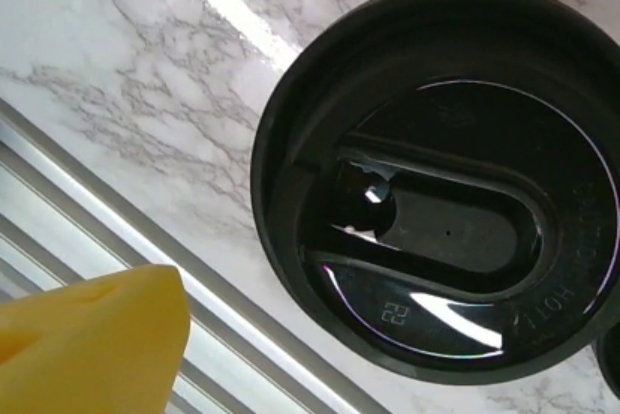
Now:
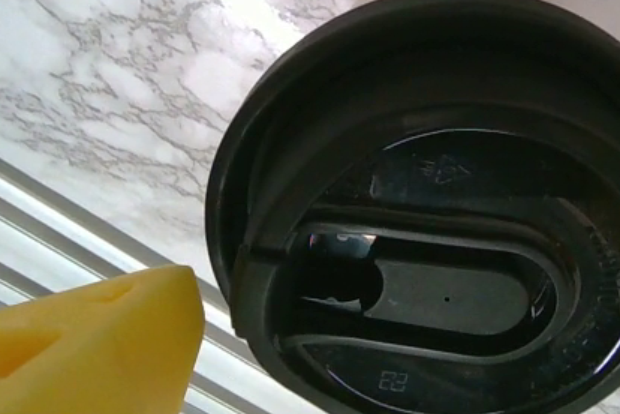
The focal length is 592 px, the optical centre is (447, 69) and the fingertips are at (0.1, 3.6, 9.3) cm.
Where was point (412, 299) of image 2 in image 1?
[419, 229]
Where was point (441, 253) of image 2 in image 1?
[448, 189]
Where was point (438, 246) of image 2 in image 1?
[445, 182]
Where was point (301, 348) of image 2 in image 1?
[320, 266]
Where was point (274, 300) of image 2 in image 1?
[306, 214]
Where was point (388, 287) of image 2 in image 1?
[400, 216]
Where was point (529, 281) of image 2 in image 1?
[519, 224]
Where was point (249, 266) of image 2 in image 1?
[292, 177]
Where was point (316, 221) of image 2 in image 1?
[348, 146]
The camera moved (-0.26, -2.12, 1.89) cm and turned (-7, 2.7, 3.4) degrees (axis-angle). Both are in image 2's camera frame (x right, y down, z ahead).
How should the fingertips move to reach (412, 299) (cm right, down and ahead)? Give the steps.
Same point in image 1: (419, 229)
Lens distortion: small
With the camera's turn undone = (419, 229) rotated by (7, -2.7, -3.4) degrees = (399, 156)
Shift in y = 156 - 299 = -143 px
Pixels from centre = 156 - 69 = 87 px
Depth = (focal length * move down - pixels from centre * move ahead) / shift = (592 * (-2.12) - 87 * 1.89) / (-143) = (-1255.04 - 164.43) / (-143) = -1419.47 / (-143) = 9.9 cm
Right of the camera = (x - centre x) * depth / focal length = (412 - 447) * 9.9 / 592 = -0.6 cm
Down from the camera = (y - centre y) * depth / focal length = (299 - 69) * 9.9 / 592 = 3.8 cm
From the fingertips = (right, down, depth) - fingertips = (-0.6, 3.8, 9.9) - (0.1, 3.6, 9.3) = (-0.7, 0.2, 0.6) cm
Between the fingers? yes
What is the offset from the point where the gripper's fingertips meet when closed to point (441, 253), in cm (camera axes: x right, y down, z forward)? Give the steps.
Same point in image 1: (448, 189)
Lens distortion: small
With the camera's turn undone = (448, 189) rotated by (7, -2.7, -3.4) degrees = (425, 116)
Shift in y = 116 - 253 = -137 px
Pixels from centre = 116 - 69 = 47 px
Depth = (focal length * move down - pixels from centre * move ahead) / shift = (592 * (-2.12) - 47 * 1.89) / (-137) = (-1255.04 - 88.83) / (-137) = -1343.87 / (-137) = 9.8 cm
Right of the camera = (x - centre x) * depth / focal length = (441 - 447) * 9.8 / 592 = -0.1 cm
Down from the camera = (y - centre y) * depth / focal length = (253 - 69) * 9.8 / 592 = 3.0 cm
From the fingertips = (right, down, depth) - fingertips = (-0.1, 3.0, 9.8) - (0.1, 3.6, 9.3) = (-0.2, -0.6, 0.5) cm
Between the fingers? maybe
